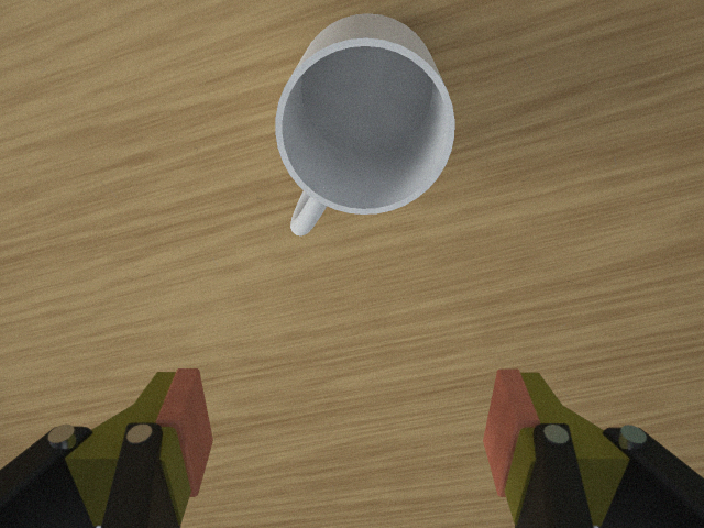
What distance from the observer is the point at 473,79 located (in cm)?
28.7

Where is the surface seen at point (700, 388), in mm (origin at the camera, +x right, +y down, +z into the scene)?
(273, 98, 405)

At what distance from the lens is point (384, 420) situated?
1.438ft

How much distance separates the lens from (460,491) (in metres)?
0.487

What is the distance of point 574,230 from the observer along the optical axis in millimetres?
335

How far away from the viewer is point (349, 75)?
0.284 metres

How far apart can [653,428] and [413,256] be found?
26.6 cm

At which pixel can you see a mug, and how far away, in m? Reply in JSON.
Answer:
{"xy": [363, 120], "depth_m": 0.297}

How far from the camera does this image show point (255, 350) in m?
0.401

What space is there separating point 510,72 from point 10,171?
0.310 meters

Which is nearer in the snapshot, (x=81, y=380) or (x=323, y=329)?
(x=323, y=329)

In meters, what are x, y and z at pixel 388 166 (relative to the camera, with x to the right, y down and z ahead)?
(0.020, -0.054, 0.286)

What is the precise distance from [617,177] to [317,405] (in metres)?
0.281

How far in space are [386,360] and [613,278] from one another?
0.172 m

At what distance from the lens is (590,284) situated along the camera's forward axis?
35.6 cm

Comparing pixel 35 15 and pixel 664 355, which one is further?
pixel 664 355

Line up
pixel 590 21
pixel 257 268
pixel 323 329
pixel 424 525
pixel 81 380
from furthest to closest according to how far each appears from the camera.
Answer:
pixel 424 525, pixel 81 380, pixel 323 329, pixel 257 268, pixel 590 21

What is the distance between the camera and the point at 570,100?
291 millimetres
